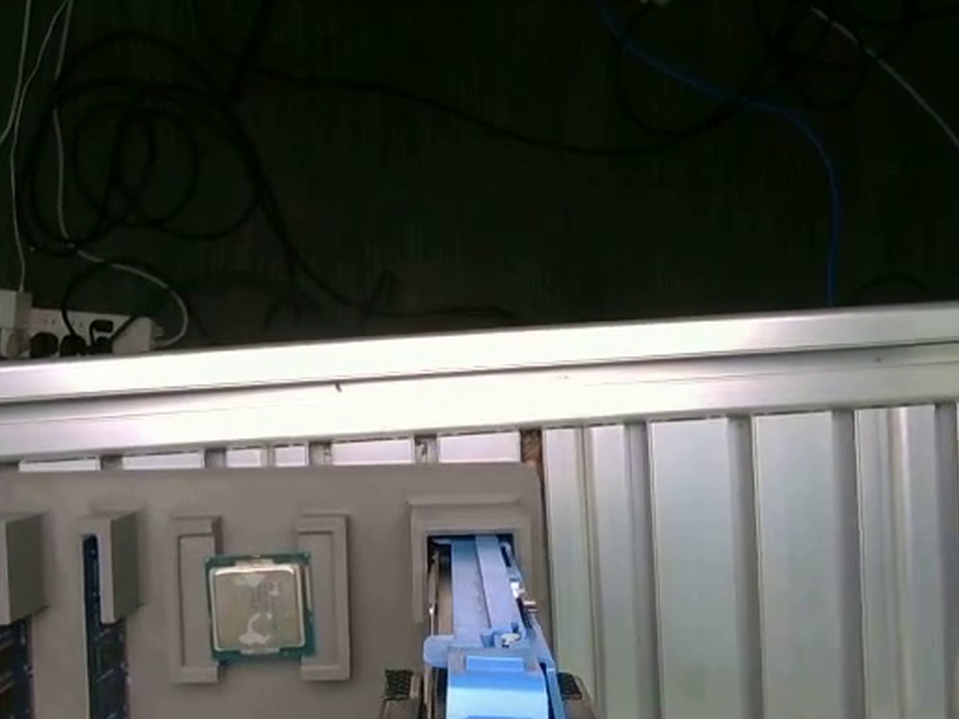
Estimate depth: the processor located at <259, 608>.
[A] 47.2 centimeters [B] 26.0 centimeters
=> B
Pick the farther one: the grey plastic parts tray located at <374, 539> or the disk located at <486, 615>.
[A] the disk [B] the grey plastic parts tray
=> B
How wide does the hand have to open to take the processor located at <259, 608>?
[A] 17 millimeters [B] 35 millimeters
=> B
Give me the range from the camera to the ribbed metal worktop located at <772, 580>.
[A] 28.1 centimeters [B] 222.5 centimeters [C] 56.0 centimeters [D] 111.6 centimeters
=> A
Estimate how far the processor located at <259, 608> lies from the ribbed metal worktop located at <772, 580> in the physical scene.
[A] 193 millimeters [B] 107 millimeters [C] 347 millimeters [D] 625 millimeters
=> A
